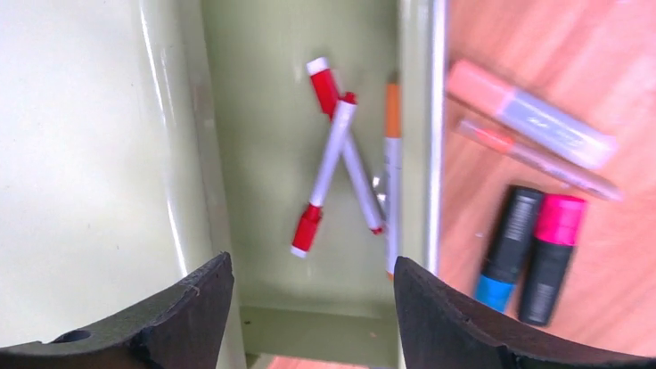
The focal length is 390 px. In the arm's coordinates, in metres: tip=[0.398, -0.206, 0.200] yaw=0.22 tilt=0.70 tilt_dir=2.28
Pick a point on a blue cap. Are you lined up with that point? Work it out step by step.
Blue cap: pixel (494, 290)
Where the gripper would land, going straight down: (373, 203)
Offset right in the image ≈ 0.083 m
Offset up in the image ≈ -0.078 m
Image right, in the arm's axes = (cos(yaw), sin(yaw)) = (cos(0.22), sin(0.22)) = (0.976, 0.218)
Image up, in the arm's axes = (-sin(yaw), cos(yaw)) = (-0.218, 0.976)
Move = offset right · image right + offset up · image up = 0.083 · (0.976, 0.218) + (-0.078) · (-0.218, 0.976) = (0.098, -0.058) m
Goal = tip + move = (0.398, -0.206) + (0.098, -0.058) = (0.496, -0.264) m
Distance to move = √(0.098² + (-0.058)²) = 0.114 m
Lined up (within 0.02 m)? 0.114 ≥ 0.02, so no
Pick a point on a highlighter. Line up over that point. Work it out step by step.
Highlighter: pixel (502, 265)
Where the gripper would land, going straight down: (373, 203)
Offset right in the image ≈ 0.086 m
Offset up in the image ≈ -0.056 m
Image right, in the arm's axes = (cos(yaw), sin(yaw)) = (cos(0.22), sin(0.22)) = (0.976, 0.218)
Image up, in the arm's axes = (-sin(yaw), cos(yaw)) = (-0.218, 0.976)
Move = offset right · image right + offset up · image up = 0.086 · (0.976, 0.218) + (-0.056) · (-0.218, 0.976) = (0.096, -0.036) m
Goal = tip + move = (0.398, -0.206) + (0.096, -0.036) = (0.494, -0.242) m
Distance to move = √(0.096² + (-0.036)²) = 0.103 m
Lined up already (within 0.02 m)? 0.103 ≥ 0.02, so no
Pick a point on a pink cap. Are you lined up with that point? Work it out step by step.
Pink cap: pixel (562, 209)
Where the gripper would land, going straight down: (373, 203)
Offset right in the image ≈ 0.118 m
Offset up in the image ≈ -0.009 m
Image right, in the arm's axes = (cos(yaw), sin(yaw)) = (cos(0.22), sin(0.22)) = (0.976, 0.218)
Image up, in the arm's axes = (-sin(yaw), cos(yaw)) = (-0.218, 0.976)
Move = offset right · image right + offset up · image up = 0.118 · (0.976, 0.218) + (-0.009) · (-0.218, 0.976) = (0.117, 0.017) m
Goal = tip + move = (0.398, -0.206) + (0.117, 0.017) = (0.515, -0.189) m
Distance to move = √(0.117² + 0.017²) = 0.118 m
Lined up (within 0.02 m)? 0.118 ≥ 0.02, so no
